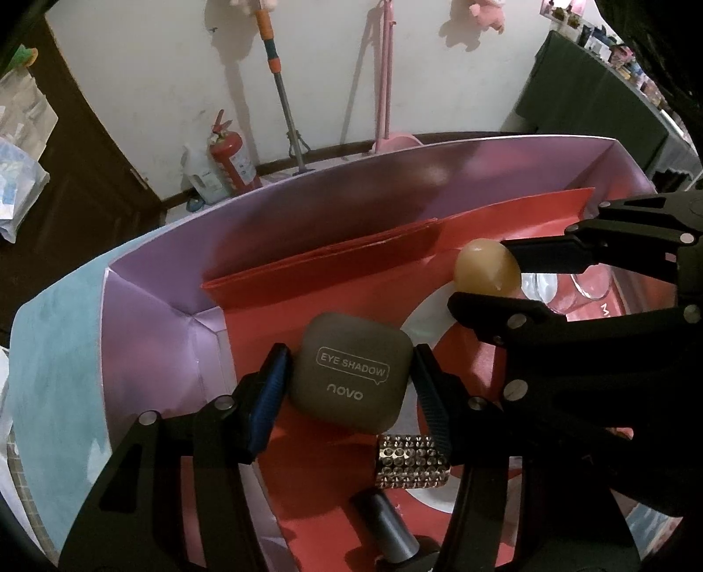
width (the grey-brown eye shadow case) (centimetres) = 4.6
the ball camera distance (centimetres) = 11.5
the rhinestone-studded cylinder distance from lens (centimetres) = 8.7
